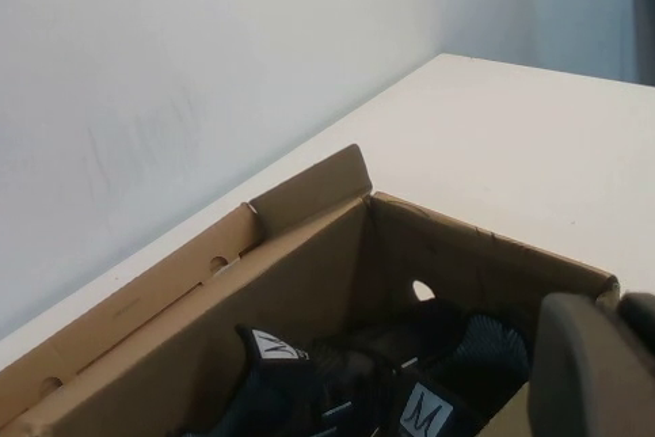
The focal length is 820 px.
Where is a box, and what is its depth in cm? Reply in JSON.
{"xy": [323, 258], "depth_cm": 62.3}
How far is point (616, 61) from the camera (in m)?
1.528
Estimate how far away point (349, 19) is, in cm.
102.4
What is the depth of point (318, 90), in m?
1.021
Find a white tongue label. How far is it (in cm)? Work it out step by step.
Position in the image: (425, 414)
Edges: (412, 434), (435, 395)
Apparent size = √((435 − 412)² + (434 − 395)²) = 45 px
Physical size ≈ 2.6 cm
Depth = focal length × physical size / apparent size = 820 × 2.6 / 45 = 47.4 cm
